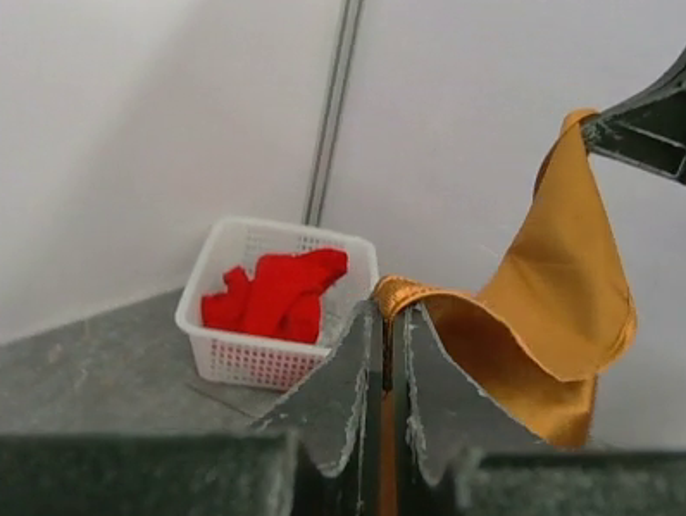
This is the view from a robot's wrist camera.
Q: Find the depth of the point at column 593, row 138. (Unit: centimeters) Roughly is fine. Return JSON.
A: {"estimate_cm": 46}
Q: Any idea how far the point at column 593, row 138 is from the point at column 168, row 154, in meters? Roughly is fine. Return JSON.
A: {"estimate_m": 0.70}
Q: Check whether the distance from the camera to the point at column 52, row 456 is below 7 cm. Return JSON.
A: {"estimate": true}
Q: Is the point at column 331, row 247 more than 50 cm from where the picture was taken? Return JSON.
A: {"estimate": true}
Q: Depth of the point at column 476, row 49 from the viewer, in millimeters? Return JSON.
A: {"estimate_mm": 994}
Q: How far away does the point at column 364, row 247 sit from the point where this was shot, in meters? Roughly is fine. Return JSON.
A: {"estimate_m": 1.14}
